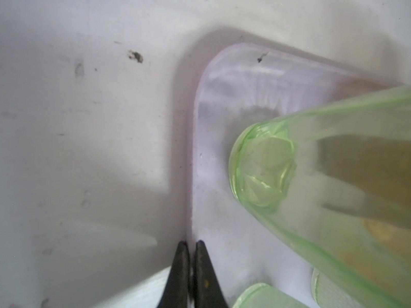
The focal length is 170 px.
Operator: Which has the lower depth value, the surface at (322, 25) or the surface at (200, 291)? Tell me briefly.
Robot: The surface at (200, 291) is closest.
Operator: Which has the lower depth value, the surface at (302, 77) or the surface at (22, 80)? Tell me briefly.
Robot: The surface at (22, 80) is closest.
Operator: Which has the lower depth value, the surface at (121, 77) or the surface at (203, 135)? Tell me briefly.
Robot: The surface at (121, 77) is closest.
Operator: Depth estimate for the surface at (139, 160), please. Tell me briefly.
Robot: Estimated at 80mm.
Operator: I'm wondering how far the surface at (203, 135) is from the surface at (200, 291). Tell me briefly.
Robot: Looks like 63mm.
